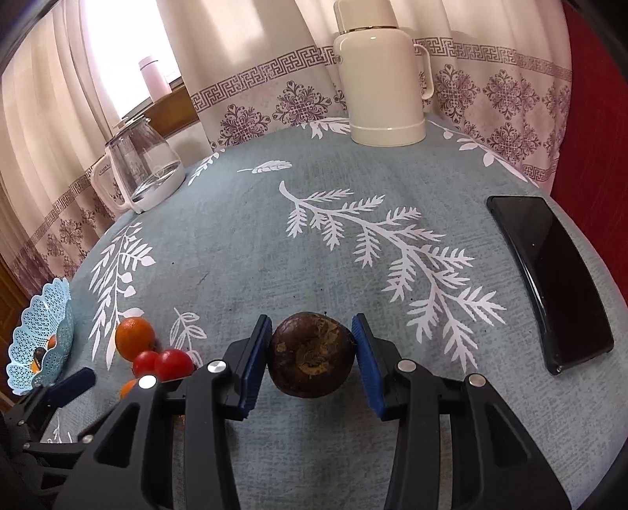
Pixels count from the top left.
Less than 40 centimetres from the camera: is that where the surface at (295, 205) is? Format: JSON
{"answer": true}
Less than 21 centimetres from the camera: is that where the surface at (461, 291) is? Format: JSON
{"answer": true}
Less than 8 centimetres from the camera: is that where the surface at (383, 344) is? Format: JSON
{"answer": false}
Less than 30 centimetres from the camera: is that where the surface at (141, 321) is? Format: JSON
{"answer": true}
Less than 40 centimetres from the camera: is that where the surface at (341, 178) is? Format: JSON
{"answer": true}
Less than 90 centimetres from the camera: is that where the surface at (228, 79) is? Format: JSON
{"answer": true}
